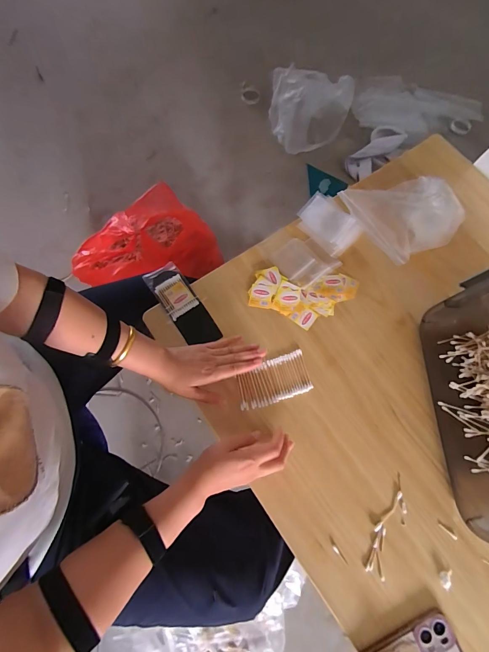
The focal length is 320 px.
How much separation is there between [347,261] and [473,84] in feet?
6.324

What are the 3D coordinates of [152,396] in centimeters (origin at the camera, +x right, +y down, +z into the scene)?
(-30.9, 23.6, 106.5)

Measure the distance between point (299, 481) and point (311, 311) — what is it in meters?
0.297

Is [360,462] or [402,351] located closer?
[360,462]

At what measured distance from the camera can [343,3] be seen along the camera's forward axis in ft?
4.514

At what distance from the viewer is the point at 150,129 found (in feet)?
4.315

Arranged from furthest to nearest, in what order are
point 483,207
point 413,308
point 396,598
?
point 483,207
point 413,308
point 396,598

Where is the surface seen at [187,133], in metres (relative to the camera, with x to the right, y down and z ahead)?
(-0.241, -0.808, 1.335)

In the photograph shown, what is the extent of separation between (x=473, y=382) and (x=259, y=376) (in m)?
0.367

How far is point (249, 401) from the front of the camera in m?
0.548

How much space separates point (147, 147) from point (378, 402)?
1.318 meters

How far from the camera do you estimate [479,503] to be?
0.511m

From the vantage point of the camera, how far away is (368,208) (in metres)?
0.603

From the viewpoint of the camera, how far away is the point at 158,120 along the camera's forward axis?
4.296ft

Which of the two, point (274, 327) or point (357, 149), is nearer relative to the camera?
point (274, 327)

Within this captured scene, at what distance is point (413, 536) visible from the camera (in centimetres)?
50.8

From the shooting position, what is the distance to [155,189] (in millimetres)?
957

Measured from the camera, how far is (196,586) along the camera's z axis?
1.423 feet

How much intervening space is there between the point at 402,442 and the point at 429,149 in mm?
616

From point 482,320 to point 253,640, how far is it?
912mm

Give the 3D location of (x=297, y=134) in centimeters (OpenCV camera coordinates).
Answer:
(21.6, -77.8, 129.6)

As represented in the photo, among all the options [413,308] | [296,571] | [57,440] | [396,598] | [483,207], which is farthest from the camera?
[296,571]

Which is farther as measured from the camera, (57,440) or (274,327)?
(274,327)
